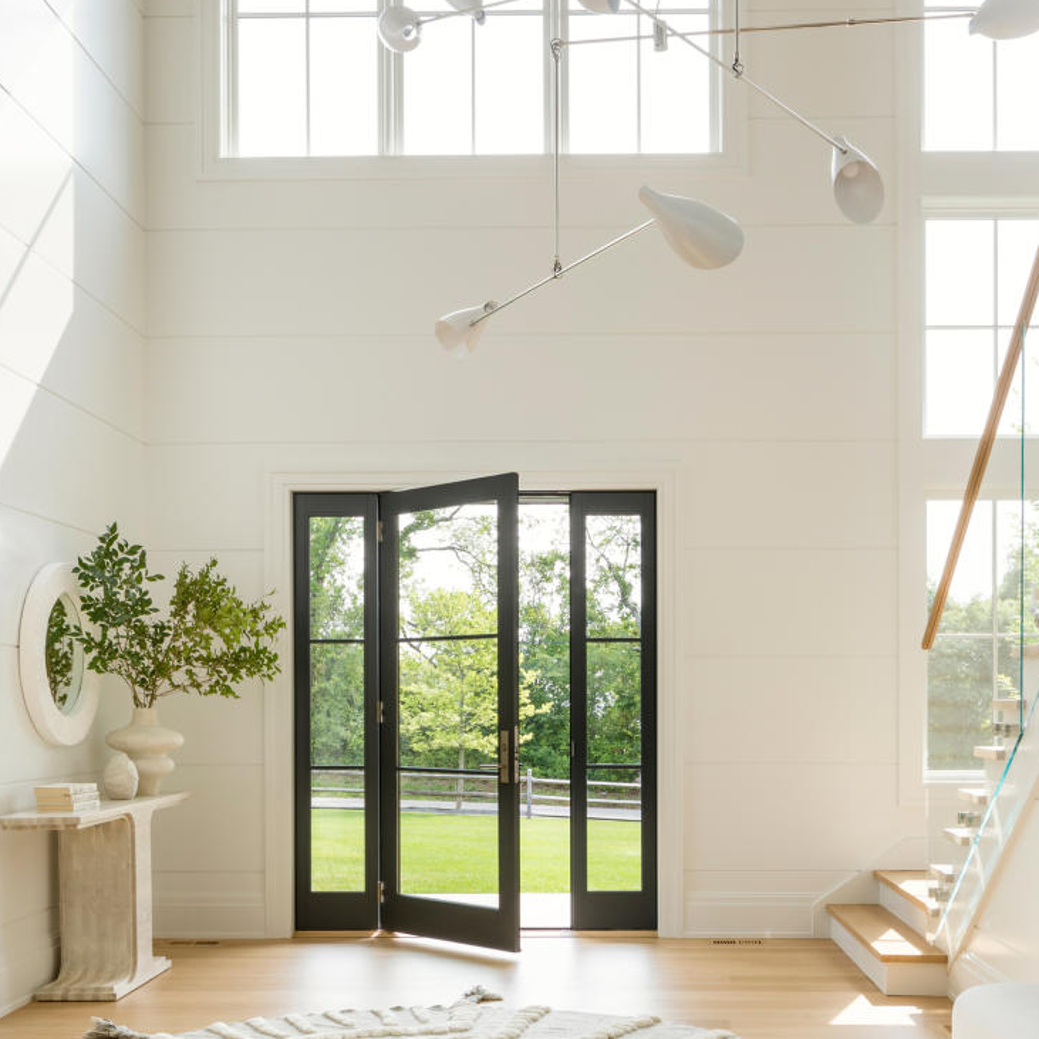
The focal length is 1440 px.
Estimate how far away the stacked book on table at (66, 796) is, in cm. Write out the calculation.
Opposite edges: (34, 799), (100, 797)
Physical size ≈ 24.3 cm
Apparent size = √((100 - 34)² + (799 - 797)²) = 66 px
Distance from the camera = focal length · physical size / apparent size = 1440 · 24.3 / 66 = 530.2 cm
